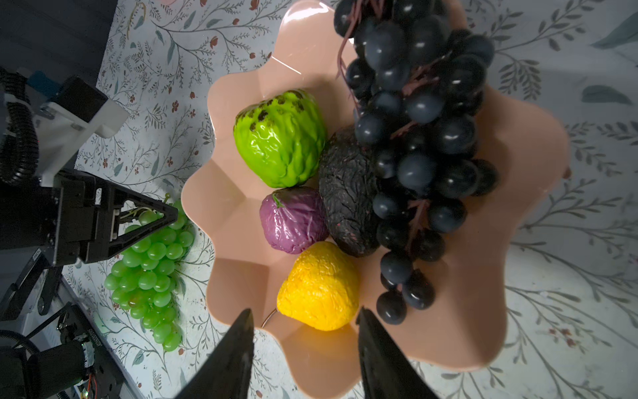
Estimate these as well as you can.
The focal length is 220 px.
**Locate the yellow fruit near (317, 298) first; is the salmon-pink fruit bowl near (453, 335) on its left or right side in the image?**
right

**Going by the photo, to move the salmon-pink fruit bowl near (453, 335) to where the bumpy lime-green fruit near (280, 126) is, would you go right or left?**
left

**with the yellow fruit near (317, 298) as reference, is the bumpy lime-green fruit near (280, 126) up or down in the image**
up

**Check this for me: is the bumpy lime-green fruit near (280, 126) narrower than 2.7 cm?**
no

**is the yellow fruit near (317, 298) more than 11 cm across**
no

